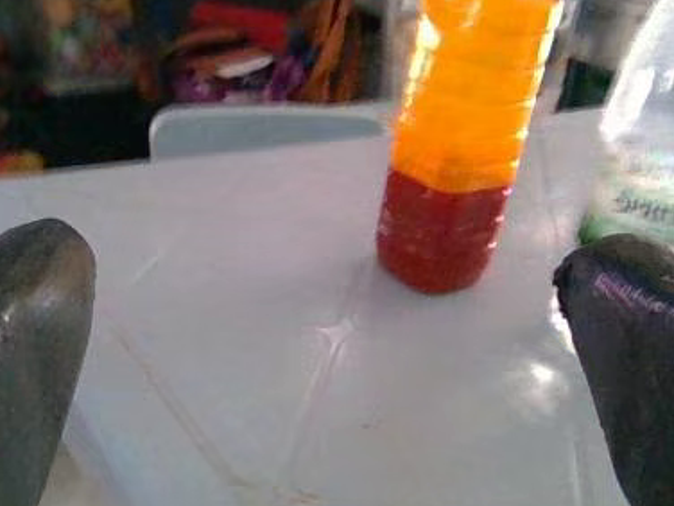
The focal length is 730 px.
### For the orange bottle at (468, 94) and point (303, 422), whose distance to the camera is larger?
The orange bottle at (468, 94)

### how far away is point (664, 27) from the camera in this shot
12.8 inches

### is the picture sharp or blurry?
blurry and a bit grainy

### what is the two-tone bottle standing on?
it's standing on the white table.

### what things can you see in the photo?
two bottles, a white table, a chair back, two dark gripper fingers, background clutter

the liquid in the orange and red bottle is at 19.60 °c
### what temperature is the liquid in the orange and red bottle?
19.60 °c

